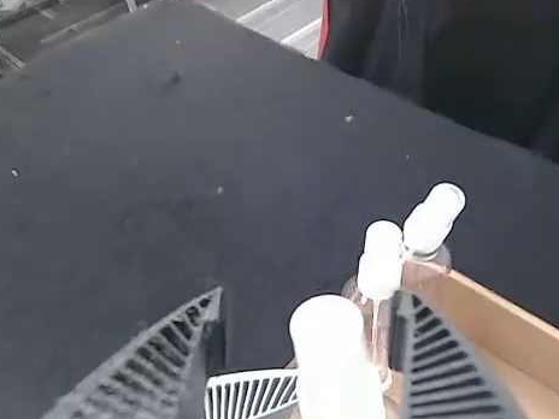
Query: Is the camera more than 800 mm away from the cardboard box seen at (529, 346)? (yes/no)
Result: no
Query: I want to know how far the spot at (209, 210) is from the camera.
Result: about 448 mm
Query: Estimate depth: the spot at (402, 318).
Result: about 107 mm
